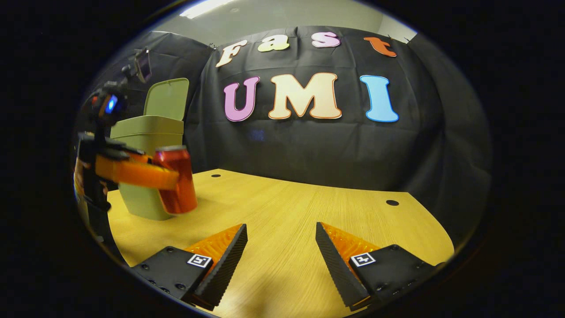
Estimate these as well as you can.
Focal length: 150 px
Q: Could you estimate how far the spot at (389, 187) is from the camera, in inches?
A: It's about 19.1 in away.
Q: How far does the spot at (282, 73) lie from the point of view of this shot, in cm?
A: The camera is 60.7 cm from the spot at (282, 73).
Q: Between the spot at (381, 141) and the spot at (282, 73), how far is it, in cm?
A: That's roughly 62.4 cm.
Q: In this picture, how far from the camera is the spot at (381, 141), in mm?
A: 469 mm.
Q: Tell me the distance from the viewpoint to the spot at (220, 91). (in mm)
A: I'd estimate 778 mm.
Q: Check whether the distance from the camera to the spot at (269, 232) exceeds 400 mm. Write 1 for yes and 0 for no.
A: 0
